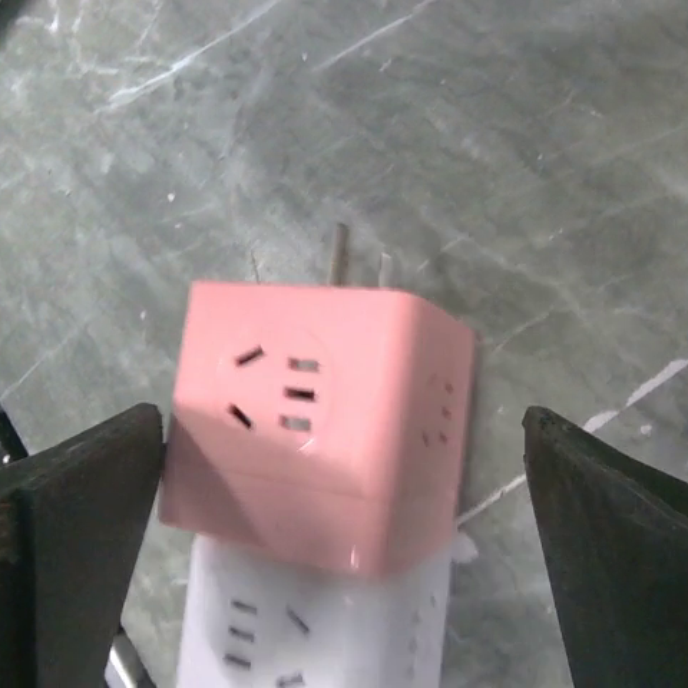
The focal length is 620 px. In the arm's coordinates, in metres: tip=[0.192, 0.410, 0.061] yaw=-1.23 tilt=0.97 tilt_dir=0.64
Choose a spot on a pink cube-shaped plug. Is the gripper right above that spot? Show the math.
Pink cube-shaped plug: at (321, 393)
Going straight down, the gripper lands at: (341, 419)
Offset right in the picture ≈ 0.002 m
Offset up in the picture ≈ 0.007 m
Picture right, in the arm's axes = (cos(yaw), sin(yaw)) = (cos(-1.23), sin(-1.23)) = (0.334, -0.942)
Picture up, in the arm's axes = (-sin(yaw), cos(yaw)) = (0.942, 0.334)
Move = offset right · picture right + offset up · picture up = 0.002 · (0.334, -0.942) + 0.007 · (0.942, 0.334) = (0.007, 0.000) m
Goal = tip + move = (0.192, 0.410) + (0.007, 0.000) = (0.199, 0.410) m
Distance to move = √(0.007² + 0.000²) = 0.007 m
Lined up (within 0.02 m)? 0.007 < 0.02, so yes
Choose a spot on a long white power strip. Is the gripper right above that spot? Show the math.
Long white power strip: at (293, 627)
Going straight down, the gripper lands at: (341, 419)
Offset right in the picture ≈ -0.007 m
Offset up in the picture ≈ -0.047 m
Picture right, in the arm's axes = (cos(yaw), sin(yaw)) = (cos(-1.23), sin(-1.23)) = (0.334, -0.942)
Picture up, in the arm's axes = (-sin(yaw), cos(yaw)) = (0.942, 0.334)
Move = offset right · picture right + offset up · picture up = -0.007 · (0.334, -0.942) + (-0.047) · (0.942, 0.334) = (-0.047, -0.009) m
Goal = tip + move = (0.192, 0.410) + (-0.047, -0.009) = (0.145, 0.401) m
Distance to move = √((-0.047)² + (-0.009)²) = 0.048 m
Lined up (within 0.02 m)? 0.048 ≥ 0.02, so no
